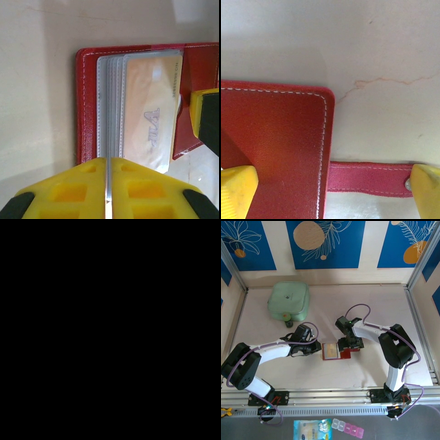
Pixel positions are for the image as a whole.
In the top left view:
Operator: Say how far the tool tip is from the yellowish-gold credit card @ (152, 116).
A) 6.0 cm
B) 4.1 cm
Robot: A
